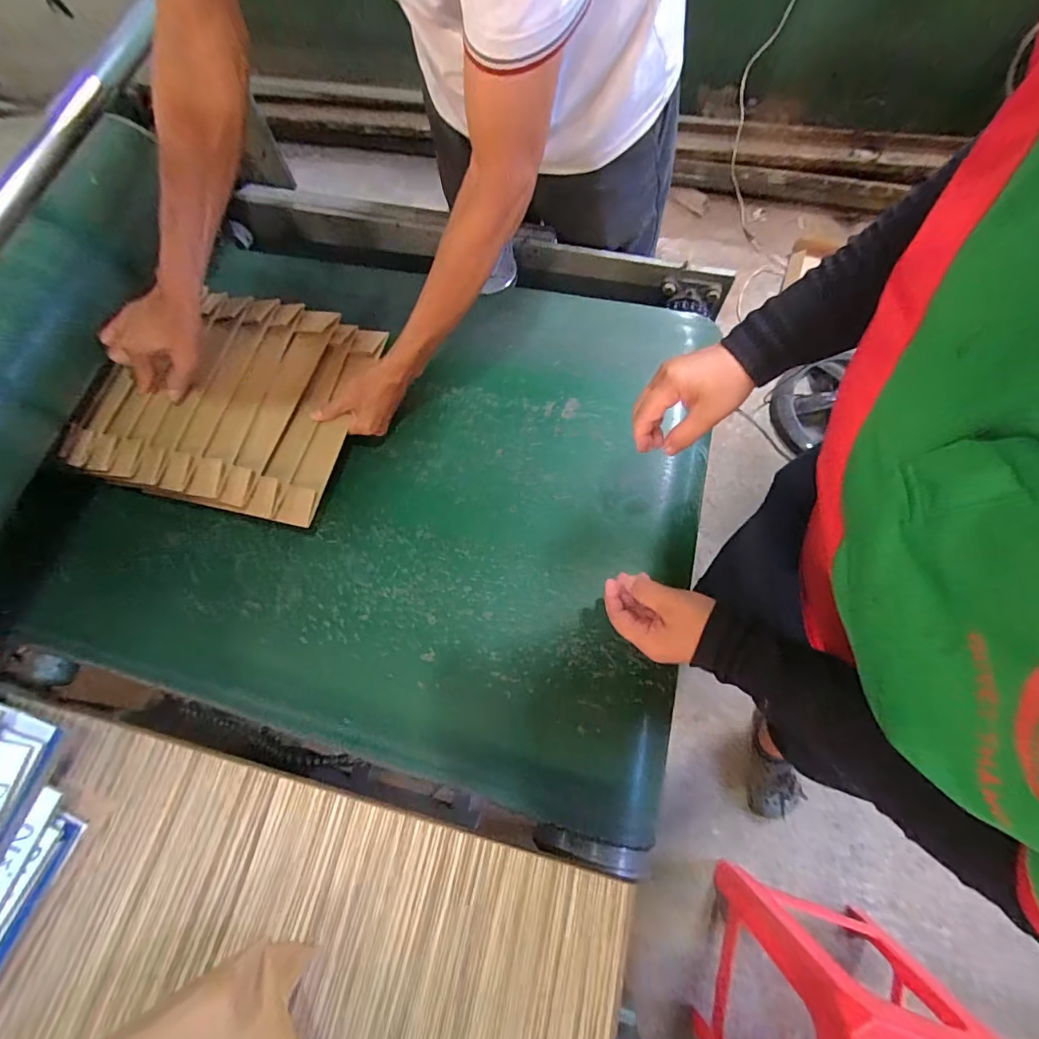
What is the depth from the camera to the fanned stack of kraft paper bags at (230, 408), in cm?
65.6
